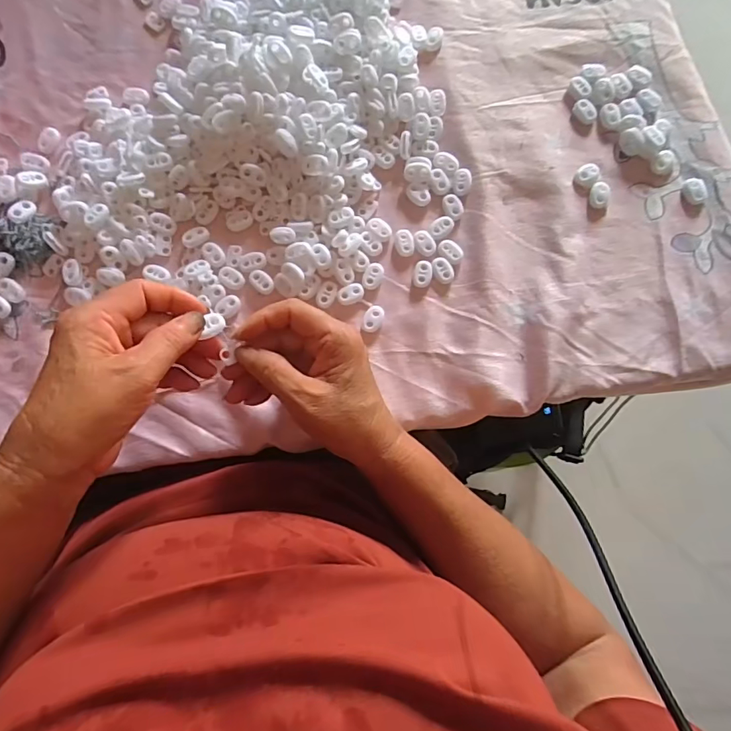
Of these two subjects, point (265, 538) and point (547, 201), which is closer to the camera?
point (265, 538)

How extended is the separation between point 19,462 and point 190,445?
13.1 centimetres

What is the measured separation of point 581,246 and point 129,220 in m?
0.368

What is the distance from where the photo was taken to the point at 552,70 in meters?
0.411

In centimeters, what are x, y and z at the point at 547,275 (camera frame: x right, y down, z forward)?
(14.8, -7.4, 38.2)

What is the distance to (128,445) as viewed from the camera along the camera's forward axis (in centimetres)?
36.6

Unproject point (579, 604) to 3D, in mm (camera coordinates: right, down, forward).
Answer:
(152, 170, 334)

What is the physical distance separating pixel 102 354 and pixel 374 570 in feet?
0.663

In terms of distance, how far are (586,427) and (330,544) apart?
19.55 inches

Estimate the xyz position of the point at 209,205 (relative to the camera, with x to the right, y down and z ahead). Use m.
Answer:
(-0.130, -0.133, 0.391)

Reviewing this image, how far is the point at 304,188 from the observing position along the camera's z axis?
0.385m

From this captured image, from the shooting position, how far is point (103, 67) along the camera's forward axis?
41.2cm

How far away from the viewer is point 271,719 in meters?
0.199

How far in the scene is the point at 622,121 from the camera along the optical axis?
15.72 inches

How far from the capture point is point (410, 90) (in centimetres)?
39.5

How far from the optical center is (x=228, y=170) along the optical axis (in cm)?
38.6

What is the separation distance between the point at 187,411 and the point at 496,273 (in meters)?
0.270

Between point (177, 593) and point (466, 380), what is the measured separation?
0.241 metres

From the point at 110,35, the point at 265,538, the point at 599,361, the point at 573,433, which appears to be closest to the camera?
the point at 265,538

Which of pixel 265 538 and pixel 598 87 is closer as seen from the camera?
pixel 265 538

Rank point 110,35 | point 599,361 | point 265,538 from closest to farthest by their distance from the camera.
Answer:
point 265,538 < point 599,361 < point 110,35

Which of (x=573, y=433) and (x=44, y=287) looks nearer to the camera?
(x=44, y=287)

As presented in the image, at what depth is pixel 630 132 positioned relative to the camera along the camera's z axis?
393 millimetres
